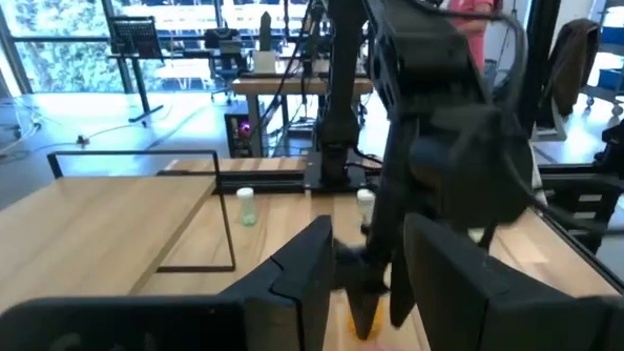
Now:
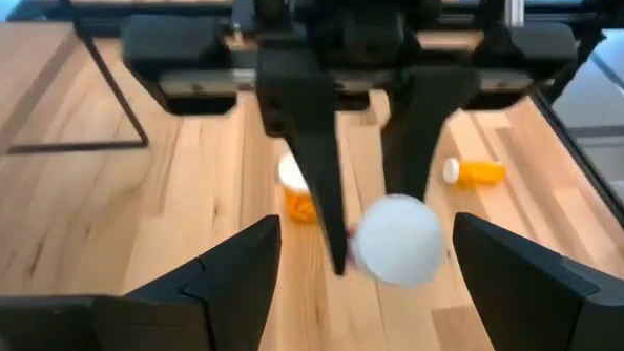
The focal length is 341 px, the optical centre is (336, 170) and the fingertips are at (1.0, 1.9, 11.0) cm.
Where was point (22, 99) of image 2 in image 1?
[176, 229]
